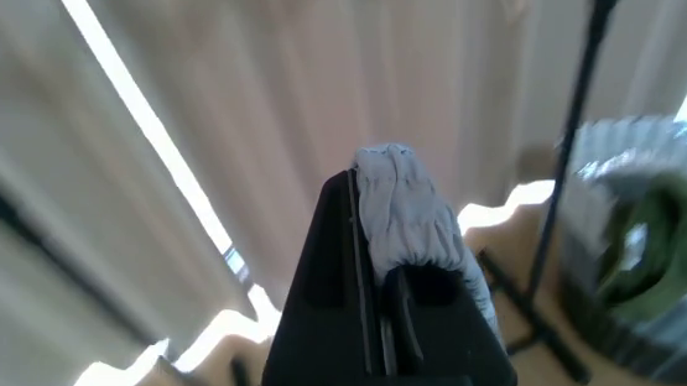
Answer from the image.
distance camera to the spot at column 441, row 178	1.054 m
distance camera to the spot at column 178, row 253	0.903 m
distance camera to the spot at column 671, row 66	1.104 m
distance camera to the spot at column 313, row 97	0.798 m
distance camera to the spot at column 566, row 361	0.914 m
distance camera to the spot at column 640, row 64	1.059 m
